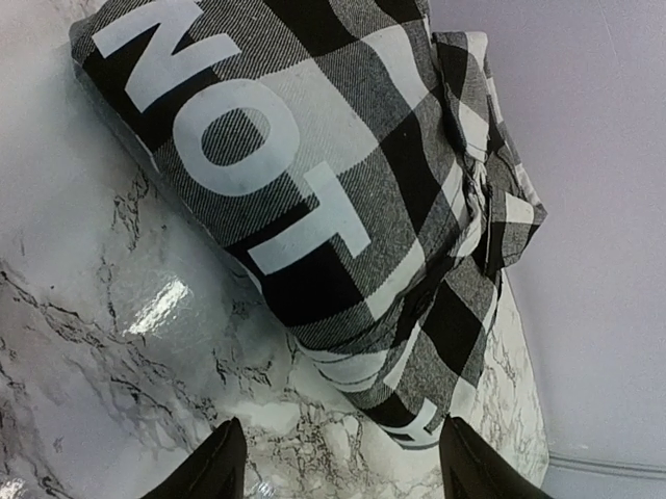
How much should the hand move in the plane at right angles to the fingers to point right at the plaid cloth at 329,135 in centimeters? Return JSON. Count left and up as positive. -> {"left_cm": 0.4, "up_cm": 7.8}
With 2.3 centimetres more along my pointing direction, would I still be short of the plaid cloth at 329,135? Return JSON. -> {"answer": true}
